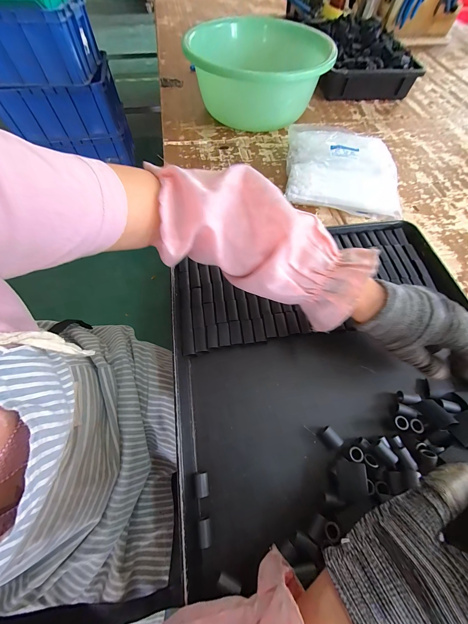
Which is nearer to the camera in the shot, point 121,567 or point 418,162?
point 121,567

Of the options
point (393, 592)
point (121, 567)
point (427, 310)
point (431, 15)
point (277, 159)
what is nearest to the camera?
point (393, 592)

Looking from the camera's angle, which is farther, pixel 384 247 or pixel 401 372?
pixel 384 247

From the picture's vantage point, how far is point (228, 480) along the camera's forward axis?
0.244 metres

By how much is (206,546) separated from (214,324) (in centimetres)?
21.4

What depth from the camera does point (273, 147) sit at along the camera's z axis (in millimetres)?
538

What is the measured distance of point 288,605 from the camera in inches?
5.71

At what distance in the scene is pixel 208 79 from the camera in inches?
19.08

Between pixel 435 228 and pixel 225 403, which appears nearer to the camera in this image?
pixel 225 403

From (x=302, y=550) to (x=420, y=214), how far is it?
531 mm

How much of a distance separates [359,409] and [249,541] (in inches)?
6.82

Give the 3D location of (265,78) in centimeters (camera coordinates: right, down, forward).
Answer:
(5.8, -42.9, 44.4)

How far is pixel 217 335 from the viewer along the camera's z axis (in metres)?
0.305

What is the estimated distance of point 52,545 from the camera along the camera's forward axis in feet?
0.896

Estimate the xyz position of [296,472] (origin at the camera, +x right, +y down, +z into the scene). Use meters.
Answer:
(0.064, 0.164, 0.246)

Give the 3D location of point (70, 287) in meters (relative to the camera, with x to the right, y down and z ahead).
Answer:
(-0.810, -0.119, 1.196)

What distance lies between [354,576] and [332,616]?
24 millimetres

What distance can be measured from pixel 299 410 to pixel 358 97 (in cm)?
82.8

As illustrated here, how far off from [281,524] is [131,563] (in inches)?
9.72

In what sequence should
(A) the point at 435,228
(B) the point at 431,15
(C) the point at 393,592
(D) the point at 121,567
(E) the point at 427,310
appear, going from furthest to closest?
(B) the point at 431,15
(A) the point at 435,228
(D) the point at 121,567
(E) the point at 427,310
(C) the point at 393,592

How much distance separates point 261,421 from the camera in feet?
0.883

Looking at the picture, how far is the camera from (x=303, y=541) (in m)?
0.214

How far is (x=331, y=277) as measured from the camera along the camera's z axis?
0.765ft
